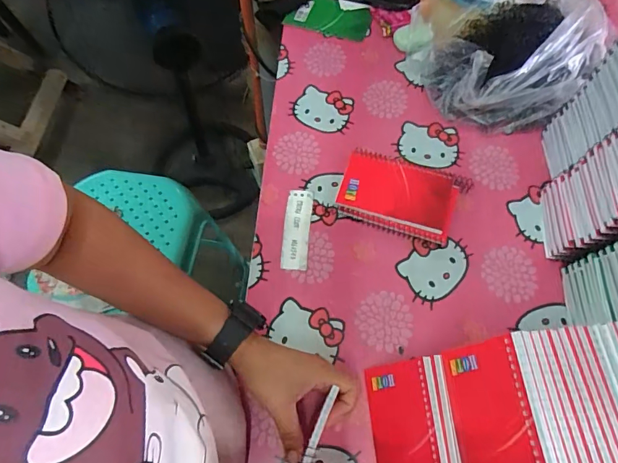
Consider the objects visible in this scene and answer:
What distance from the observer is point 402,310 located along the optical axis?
468 mm

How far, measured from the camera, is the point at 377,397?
0.414 m

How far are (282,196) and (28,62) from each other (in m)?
1.247

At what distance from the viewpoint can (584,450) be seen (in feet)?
0.925

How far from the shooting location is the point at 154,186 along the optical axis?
32.11 inches

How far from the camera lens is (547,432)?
0.289m

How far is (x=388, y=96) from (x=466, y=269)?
0.271 m

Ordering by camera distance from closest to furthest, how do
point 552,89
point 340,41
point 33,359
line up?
1. point 33,359
2. point 552,89
3. point 340,41

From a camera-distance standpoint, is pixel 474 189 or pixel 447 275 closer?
pixel 447 275

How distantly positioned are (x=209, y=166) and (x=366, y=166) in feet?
3.669

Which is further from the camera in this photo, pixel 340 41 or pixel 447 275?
pixel 340 41

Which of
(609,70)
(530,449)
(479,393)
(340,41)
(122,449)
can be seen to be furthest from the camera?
(340,41)

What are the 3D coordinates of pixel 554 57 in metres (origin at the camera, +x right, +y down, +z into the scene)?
(0.313, -0.222, 0.541)

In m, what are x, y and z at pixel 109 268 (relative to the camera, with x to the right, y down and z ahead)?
(-0.180, 0.033, 0.367)

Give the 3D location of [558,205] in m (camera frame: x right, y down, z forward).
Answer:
(0.289, -0.030, 0.488)

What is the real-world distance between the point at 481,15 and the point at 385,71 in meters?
0.148

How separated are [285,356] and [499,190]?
35.4cm

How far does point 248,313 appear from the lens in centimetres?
39.1

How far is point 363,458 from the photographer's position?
1.324 ft

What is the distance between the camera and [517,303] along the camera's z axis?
47.1 cm

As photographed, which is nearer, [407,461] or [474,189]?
[407,461]

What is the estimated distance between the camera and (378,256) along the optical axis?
1.635ft

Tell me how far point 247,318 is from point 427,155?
0.329 meters
